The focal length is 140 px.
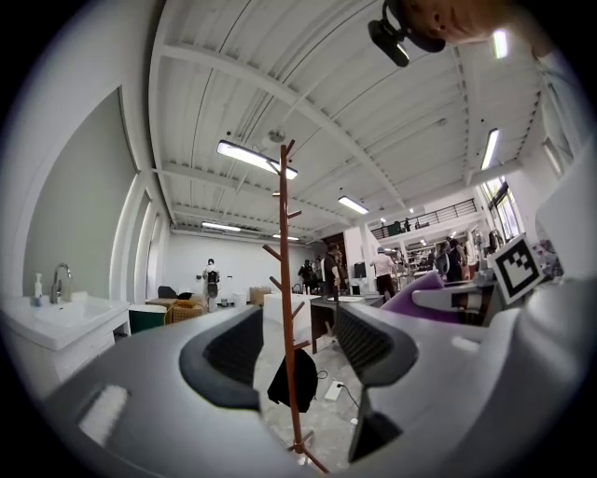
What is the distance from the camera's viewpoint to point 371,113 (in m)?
1.320

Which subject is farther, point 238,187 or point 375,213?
point 375,213

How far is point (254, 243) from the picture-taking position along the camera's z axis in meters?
5.334

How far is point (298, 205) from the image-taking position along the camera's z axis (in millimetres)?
3414

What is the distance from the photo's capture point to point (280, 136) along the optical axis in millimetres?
1336

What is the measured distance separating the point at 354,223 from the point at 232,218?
12.891 feet

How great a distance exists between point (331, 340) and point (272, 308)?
1737 mm

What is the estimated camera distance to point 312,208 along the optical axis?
3745 mm

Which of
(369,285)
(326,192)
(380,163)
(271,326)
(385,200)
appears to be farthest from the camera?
(369,285)

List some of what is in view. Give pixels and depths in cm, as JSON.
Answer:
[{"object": "coat rack pole", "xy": [291, 337], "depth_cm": 42.8}]

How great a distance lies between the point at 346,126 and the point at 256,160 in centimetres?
129.1

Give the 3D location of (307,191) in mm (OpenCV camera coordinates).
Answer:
(140, -1029, 3064)

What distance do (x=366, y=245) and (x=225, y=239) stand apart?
4885 millimetres

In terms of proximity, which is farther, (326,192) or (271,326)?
(326,192)

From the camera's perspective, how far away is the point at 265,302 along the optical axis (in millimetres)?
3391

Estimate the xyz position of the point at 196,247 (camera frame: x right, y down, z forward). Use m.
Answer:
(-3.480, 0.339, 4.045)

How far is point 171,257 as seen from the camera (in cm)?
344.8

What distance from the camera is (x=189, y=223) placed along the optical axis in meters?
3.969
